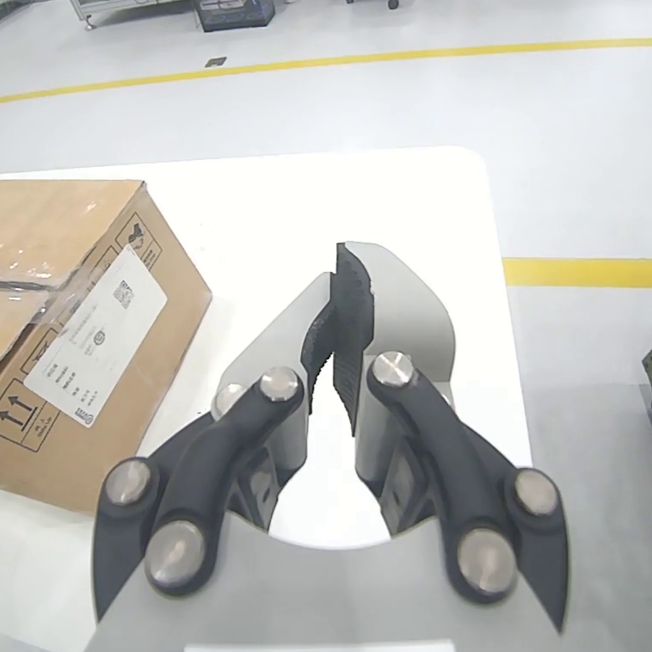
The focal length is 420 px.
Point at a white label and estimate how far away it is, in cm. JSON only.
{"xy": [83, 365], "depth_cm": 30.7}
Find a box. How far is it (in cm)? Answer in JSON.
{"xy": [2, 333], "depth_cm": 26.6}
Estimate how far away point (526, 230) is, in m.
1.254
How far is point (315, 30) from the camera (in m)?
2.415
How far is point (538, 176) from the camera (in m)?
1.385
